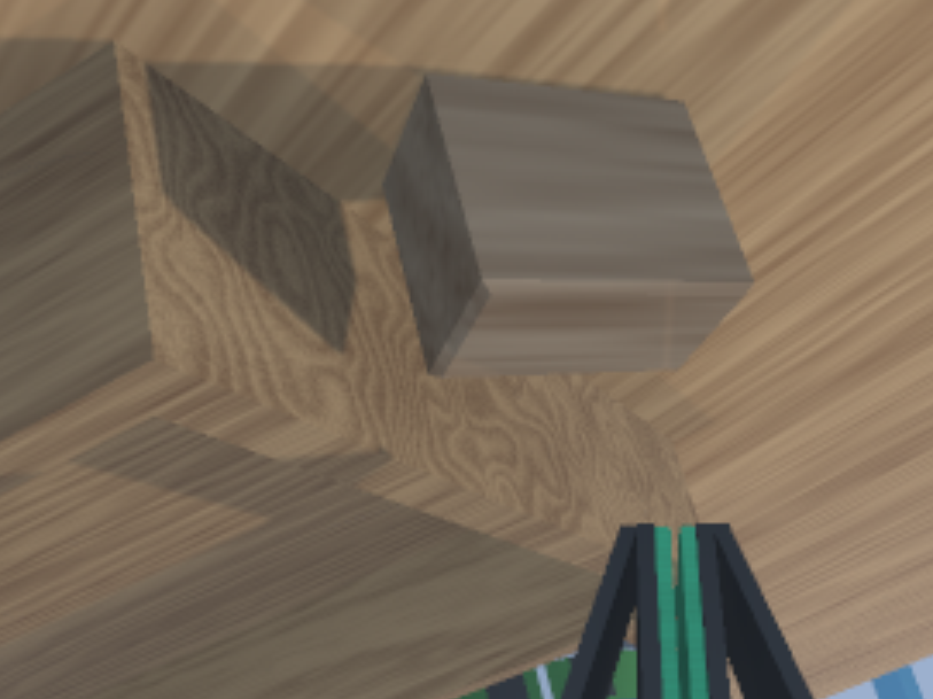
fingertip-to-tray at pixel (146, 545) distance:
10 cm
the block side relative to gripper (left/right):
left
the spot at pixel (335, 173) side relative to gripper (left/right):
left
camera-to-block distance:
10 cm
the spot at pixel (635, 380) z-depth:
19 cm
